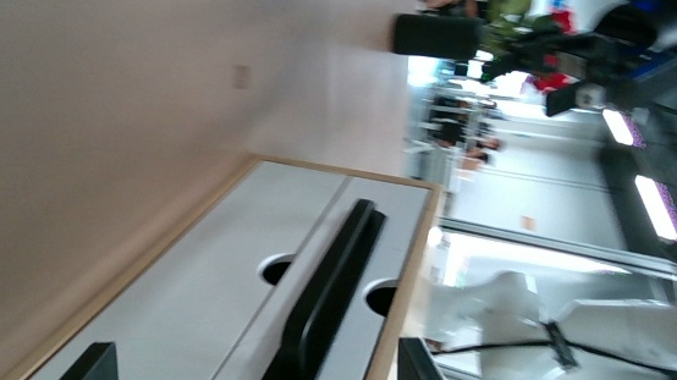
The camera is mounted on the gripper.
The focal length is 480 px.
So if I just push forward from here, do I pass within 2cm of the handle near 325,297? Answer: no
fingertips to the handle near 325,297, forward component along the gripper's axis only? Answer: around 144mm
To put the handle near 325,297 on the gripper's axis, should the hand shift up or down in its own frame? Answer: down
